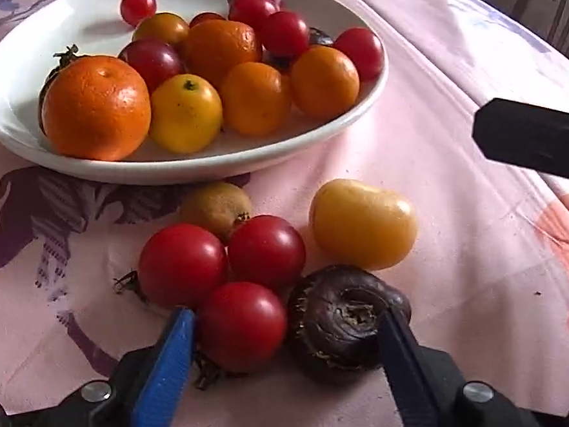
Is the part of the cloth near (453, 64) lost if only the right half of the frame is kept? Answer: no
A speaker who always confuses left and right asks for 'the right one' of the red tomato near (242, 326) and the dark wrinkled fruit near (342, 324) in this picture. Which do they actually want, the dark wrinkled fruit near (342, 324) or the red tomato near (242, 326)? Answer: the red tomato
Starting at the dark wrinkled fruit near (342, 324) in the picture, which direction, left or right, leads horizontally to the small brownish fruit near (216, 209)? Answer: left
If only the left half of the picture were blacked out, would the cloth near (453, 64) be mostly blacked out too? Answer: no
